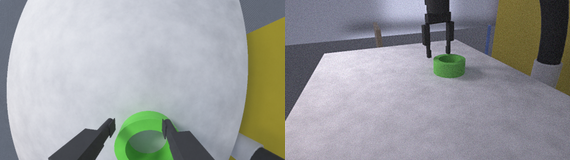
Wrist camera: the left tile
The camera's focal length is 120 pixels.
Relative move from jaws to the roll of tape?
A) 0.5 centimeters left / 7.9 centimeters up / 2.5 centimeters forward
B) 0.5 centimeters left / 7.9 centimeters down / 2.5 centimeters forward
B
